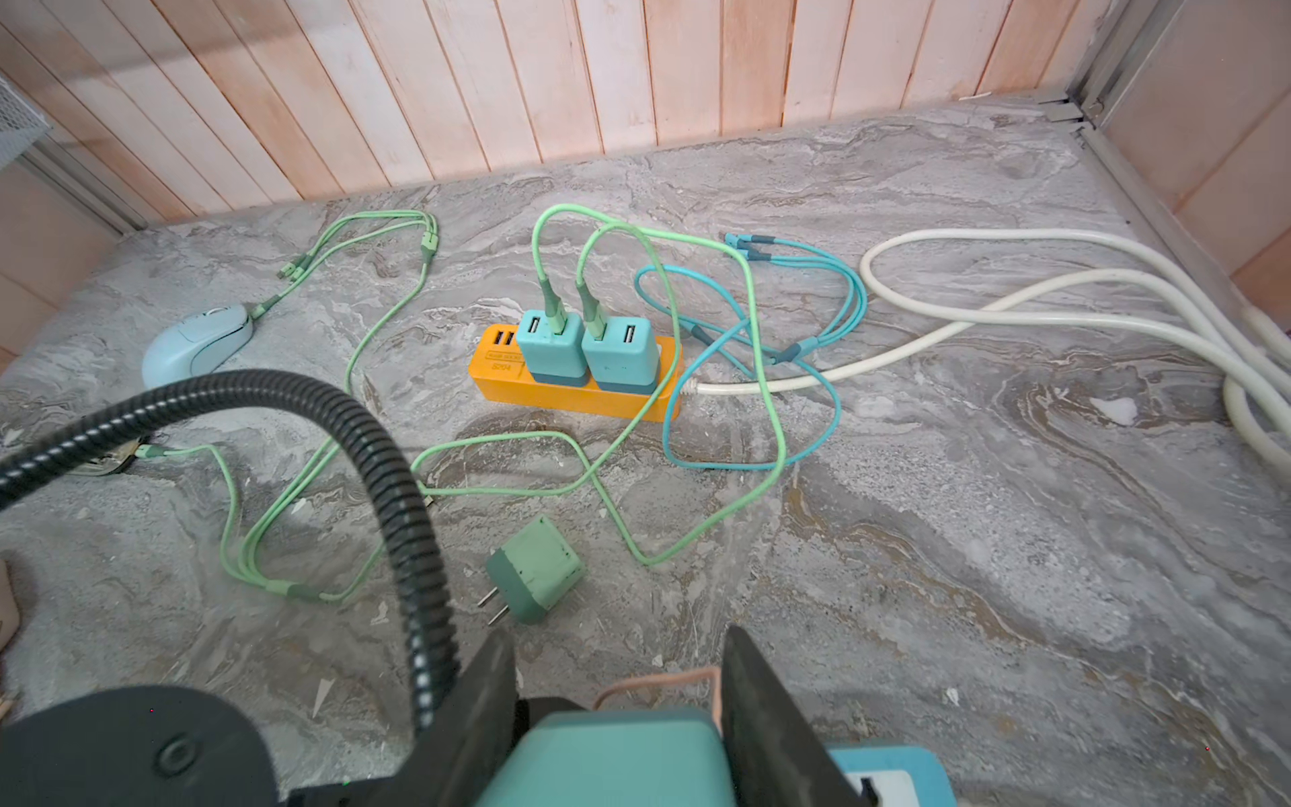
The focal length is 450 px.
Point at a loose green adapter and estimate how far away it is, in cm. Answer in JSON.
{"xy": [537, 568], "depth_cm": 26.2}
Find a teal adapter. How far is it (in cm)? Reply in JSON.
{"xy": [607, 762], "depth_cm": 7.2}
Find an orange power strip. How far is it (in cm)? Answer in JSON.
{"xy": [573, 398], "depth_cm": 32.7}
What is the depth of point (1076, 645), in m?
0.220
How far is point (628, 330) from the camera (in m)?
0.272
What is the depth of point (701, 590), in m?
0.264
